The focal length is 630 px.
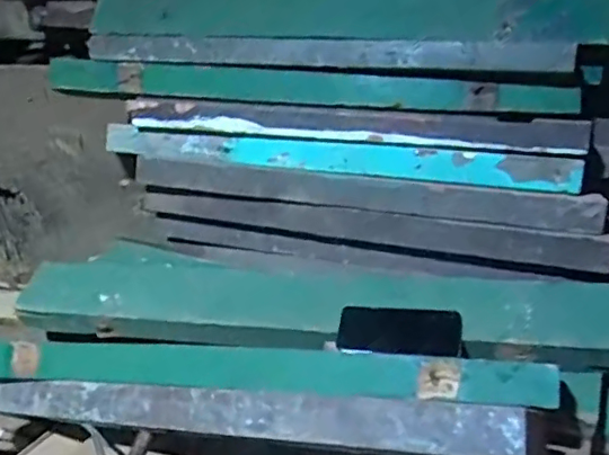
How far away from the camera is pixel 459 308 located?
902 mm

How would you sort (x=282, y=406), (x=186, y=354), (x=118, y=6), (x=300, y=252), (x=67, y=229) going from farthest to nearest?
1. (x=67, y=229)
2. (x=118, y=6)
3. (x=300, y=252)
4. (x=186, y=354)
5. (x=282, y=406)

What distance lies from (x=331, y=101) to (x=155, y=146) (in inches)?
13.20

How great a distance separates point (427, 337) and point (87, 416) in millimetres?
489

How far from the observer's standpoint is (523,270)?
939 millimetres

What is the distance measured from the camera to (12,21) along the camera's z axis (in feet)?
5.326

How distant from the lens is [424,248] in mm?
981

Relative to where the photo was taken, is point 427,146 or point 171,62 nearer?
point 427,146

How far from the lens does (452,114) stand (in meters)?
0.990

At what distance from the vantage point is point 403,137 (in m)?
0.998

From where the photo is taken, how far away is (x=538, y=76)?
2.960 ft

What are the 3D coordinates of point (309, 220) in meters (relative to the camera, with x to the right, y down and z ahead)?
(0.008, -0.012, 1.034)

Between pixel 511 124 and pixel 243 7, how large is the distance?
1.981ft

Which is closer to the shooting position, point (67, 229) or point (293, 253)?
point (293, 253)

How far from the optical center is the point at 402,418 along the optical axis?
0.666m

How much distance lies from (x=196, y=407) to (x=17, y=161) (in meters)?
1.052

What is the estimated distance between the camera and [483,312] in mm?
872

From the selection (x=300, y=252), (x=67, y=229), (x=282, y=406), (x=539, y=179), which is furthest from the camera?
(x=67, y=229)

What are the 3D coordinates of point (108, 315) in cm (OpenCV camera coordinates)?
(-30.1, 13.6, 96.8)

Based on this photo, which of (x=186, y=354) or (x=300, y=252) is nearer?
(x=186, y=354)

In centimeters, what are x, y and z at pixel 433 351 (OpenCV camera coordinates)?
(16.4, 15.8, 80.0)

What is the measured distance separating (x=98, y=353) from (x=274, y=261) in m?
0.318

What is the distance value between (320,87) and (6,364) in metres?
0.671
